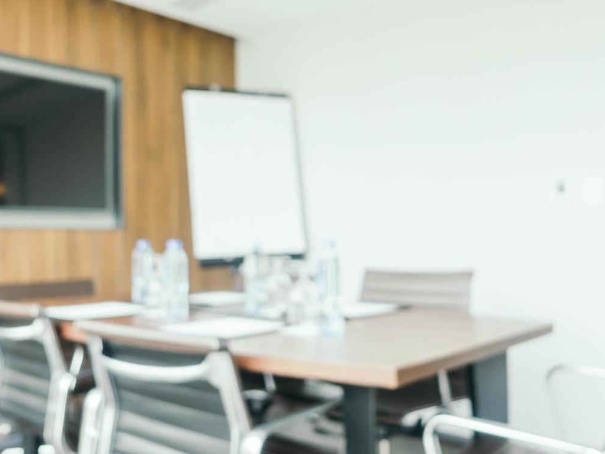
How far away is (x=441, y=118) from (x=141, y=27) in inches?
88.4

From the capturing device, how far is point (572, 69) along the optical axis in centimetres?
308

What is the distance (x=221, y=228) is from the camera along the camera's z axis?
421cm

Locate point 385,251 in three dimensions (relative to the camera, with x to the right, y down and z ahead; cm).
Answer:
(55, 16, 393)

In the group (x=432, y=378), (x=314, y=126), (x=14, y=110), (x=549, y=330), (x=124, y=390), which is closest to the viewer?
(x=124, y=390)

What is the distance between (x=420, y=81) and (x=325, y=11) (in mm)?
995

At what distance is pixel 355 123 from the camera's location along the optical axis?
13.6 feet

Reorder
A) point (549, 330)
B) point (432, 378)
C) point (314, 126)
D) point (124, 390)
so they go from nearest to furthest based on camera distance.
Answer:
point (124, 390) < point (549, 330) < point (432, 378) < point (314, 126)

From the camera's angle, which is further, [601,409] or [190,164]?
[190,164]

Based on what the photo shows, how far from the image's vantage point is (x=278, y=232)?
4314 millimetres

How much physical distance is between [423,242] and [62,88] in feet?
8.28

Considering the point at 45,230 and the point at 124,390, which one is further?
the point at 45,230

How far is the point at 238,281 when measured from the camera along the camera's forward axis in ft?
12.1

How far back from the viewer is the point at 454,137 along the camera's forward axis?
3.57m

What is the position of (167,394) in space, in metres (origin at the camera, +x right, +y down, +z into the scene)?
(-0.33, 0.41, 1.48)

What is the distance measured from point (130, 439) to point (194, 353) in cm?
42

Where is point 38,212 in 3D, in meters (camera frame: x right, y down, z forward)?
(-1.65, -0.09, 3.84)

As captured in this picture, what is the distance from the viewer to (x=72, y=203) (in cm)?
401

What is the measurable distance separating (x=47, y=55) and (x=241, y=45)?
1.64m

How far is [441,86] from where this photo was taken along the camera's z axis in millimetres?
3643

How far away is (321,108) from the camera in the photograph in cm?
437

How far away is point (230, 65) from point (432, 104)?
1.98 m

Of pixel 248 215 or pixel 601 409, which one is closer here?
pixel 601 409
